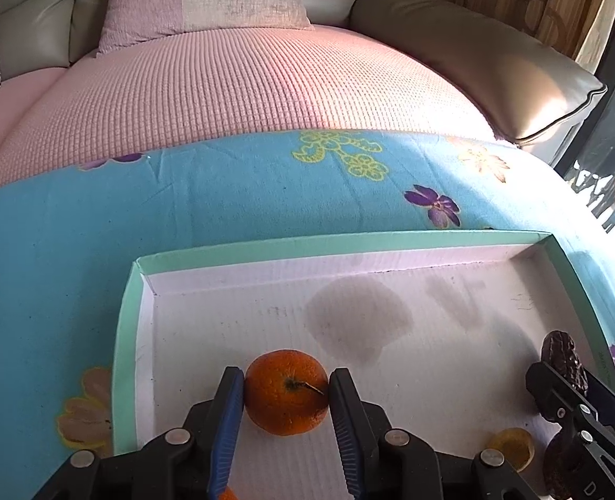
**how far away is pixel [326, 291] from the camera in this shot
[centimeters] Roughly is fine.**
18

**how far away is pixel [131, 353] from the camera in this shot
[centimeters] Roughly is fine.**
12

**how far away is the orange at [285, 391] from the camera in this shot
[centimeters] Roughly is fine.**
11

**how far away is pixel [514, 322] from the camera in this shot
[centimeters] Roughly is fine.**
18

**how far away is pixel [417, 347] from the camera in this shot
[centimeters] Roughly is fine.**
16

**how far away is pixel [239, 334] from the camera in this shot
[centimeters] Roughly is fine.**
15

